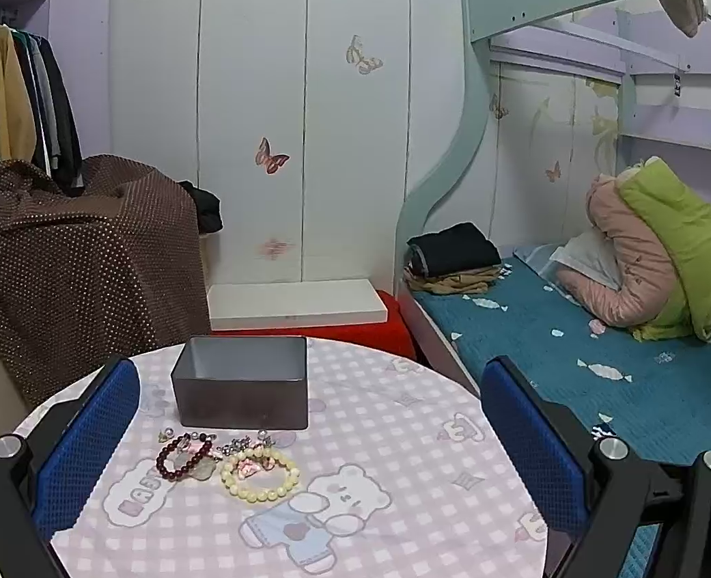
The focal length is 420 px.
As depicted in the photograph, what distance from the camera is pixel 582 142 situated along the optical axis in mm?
1658

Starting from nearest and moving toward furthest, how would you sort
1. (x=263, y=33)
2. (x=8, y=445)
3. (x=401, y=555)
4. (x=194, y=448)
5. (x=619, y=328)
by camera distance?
(x=8, y=445) < (x=401, y=555) < (x=194, y=448) < (x=619, y=328) < (x=263, y=33)

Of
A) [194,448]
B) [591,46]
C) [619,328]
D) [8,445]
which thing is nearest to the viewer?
[8,445]

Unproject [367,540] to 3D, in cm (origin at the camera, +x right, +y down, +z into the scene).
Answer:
(1.5, 21.1, 30.8)

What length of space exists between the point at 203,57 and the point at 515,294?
142.2cm

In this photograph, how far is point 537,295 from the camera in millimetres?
1447

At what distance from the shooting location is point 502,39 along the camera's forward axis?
4.574 ft

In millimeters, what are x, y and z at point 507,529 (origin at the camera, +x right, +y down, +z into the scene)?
(136, 212, 309)

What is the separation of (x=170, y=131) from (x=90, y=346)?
2.967 feet

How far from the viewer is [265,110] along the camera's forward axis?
140.1 centimetres

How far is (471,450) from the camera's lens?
1.350 feet

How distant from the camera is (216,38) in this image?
1260 mm

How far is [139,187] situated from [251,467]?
83.9 centimetres

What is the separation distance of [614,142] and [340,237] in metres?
1.424

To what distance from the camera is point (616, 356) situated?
105.6 cm

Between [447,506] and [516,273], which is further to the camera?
[516,273]

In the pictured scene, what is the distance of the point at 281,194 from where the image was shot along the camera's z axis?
5.027ft

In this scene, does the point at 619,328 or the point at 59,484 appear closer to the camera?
the point at 59,484

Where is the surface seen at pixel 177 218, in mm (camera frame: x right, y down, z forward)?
(-467, -181, 1033)

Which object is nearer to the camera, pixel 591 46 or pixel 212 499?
pixel 212 499

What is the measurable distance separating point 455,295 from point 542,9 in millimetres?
977

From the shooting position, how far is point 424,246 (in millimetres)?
1487

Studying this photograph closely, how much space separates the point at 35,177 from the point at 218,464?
3.555 feet
